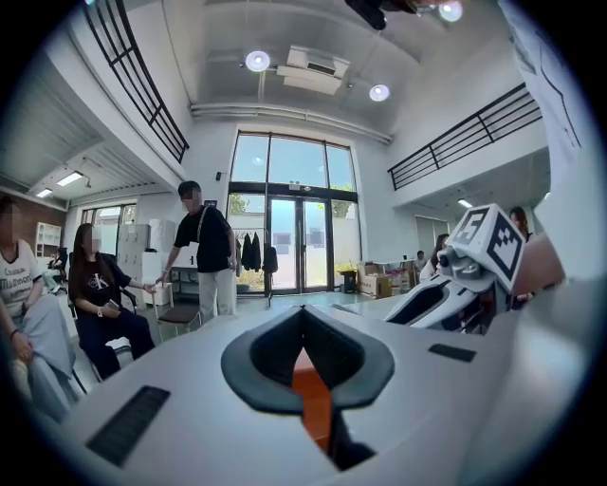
From the viewpoint of this photo, the spot at 244,117 is 3.13 m away.
As the crow flies, the spot at 364,150 to the spot at 283,293 is 4.87 m.
Checking the spot at 364,150 against the spot at 268,185, the one with less depth is the spot at 268,185.
The offset in depth of the spot at 345,147 relative to the spot at 226,196 is 1.13 m.
